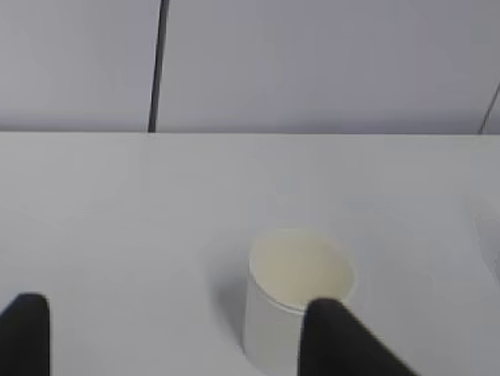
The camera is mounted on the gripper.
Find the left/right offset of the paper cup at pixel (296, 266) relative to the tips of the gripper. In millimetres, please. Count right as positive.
+86

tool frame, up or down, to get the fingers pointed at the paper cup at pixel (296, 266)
down

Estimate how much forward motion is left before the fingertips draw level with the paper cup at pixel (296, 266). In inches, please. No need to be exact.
12

